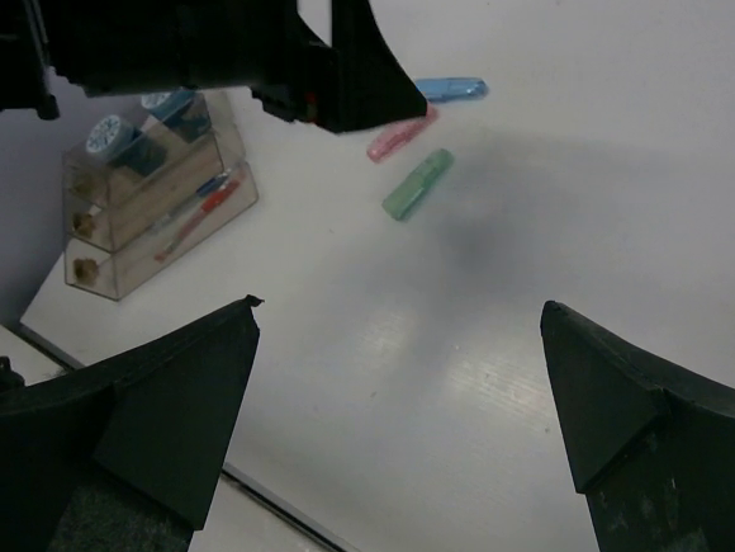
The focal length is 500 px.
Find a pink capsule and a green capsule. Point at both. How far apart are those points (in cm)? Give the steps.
Pink capsule: at (396, 140), depth ≈ 52.0 cm
Green capsule: at (421, 180), depth ≈ 48.2 cm
Offset across the image ≈ 5.4 cm
Depth offset = 52.0 - 48.2 = 3.8 cm
Straight-line distance = √(offset across the image² + depth offset²) = √(5.4² + 3.8²) = 6.6 cm
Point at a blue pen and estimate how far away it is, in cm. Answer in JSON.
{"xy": [437, 89], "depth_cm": 52.0}
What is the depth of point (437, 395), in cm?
39.8
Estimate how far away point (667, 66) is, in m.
0.44
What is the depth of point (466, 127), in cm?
50.0
